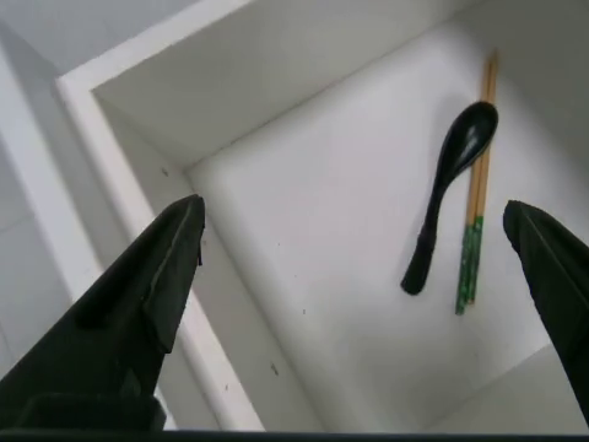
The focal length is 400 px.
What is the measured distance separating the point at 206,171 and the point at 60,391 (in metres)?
0.327

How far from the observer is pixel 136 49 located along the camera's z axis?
0.244 meters

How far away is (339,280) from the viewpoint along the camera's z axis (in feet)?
1.152

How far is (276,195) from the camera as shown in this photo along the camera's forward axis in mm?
375

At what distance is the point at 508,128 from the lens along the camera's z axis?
0.354 metres

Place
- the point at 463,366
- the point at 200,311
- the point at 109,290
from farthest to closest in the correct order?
the point at 463,366 > the point at 200,311 > the point at 109,290

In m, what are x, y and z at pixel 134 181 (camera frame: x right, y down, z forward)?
(-0.091, -0.023, 0.237)

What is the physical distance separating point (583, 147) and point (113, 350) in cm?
40.8

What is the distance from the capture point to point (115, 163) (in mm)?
240

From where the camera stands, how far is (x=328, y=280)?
1.155 feet

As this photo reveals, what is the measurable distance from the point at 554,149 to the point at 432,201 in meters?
0.125

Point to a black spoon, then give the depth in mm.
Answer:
(465, 140), 328 mm

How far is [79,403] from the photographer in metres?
0.065

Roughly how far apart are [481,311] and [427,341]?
2.09 inches

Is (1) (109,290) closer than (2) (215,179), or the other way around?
(1) (109,290)

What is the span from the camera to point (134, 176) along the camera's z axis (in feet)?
0.785

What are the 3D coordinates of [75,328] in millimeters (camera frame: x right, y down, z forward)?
(-41, 20, 79)

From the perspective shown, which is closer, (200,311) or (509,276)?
(200,311)
